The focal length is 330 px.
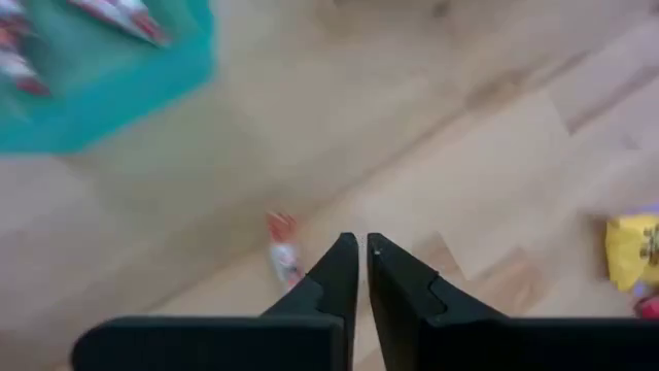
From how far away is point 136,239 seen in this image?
19.5 cm

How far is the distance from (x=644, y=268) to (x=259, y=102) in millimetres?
282

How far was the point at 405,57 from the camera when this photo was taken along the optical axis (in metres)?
0.227

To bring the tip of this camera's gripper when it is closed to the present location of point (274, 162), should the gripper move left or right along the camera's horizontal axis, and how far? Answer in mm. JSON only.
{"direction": "left", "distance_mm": 47}

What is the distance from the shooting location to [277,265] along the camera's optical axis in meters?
0.209

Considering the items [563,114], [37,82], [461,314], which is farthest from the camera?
[563,114]

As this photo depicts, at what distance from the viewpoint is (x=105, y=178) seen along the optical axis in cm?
19.3

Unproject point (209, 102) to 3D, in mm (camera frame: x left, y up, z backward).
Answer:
(76, 53, -204)

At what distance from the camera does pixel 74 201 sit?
0.624 feet

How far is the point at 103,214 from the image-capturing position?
0.632 ft

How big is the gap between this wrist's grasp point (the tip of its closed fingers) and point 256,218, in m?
0.113

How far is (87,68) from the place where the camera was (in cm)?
19.0

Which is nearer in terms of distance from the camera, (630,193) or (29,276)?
(29,276)

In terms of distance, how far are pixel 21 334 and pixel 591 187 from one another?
38.4 cm

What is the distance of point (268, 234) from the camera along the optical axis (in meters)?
0.208

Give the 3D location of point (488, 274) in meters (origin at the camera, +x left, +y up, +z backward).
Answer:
(-0.110, -0.060, -0.233)

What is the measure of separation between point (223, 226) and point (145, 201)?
1.87 inches

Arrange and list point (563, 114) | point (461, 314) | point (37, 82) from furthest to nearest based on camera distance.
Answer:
point (563, 114), point (37, 82), point (461, 314)

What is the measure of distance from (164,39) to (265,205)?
11.6 centimetres

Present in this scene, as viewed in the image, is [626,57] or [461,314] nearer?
[461,314]

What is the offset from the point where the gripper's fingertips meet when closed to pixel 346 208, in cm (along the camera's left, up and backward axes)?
(0.1, 0.6, -10.8)

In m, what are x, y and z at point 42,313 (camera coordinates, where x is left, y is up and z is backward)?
(0.163, -0.070, -0.186)

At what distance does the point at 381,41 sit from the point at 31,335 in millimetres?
274

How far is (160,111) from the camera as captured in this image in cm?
19.9

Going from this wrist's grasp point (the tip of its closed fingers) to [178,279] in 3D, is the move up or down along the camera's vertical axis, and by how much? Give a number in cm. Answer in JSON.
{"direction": "down", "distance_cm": 3.5}

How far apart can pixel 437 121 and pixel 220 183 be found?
149 mm

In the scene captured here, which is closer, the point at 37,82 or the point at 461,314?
the point at 461,314
